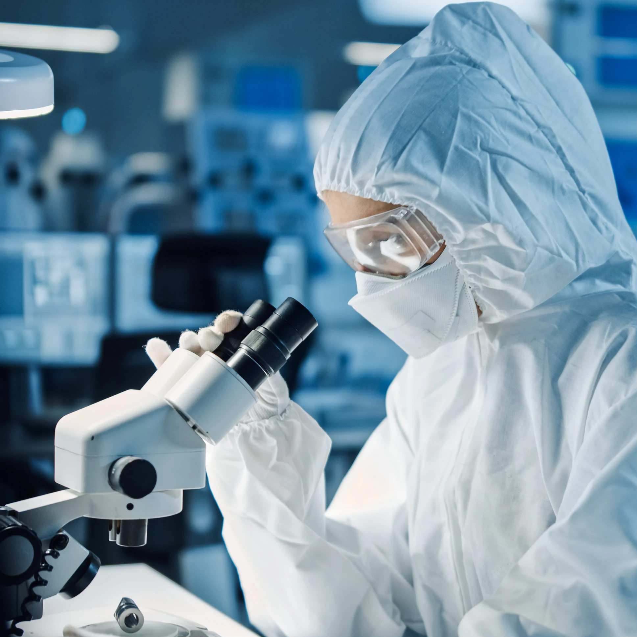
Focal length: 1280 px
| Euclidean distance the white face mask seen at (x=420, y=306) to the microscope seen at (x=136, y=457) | 12.4 inches |
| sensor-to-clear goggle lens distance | 43.0 inches |
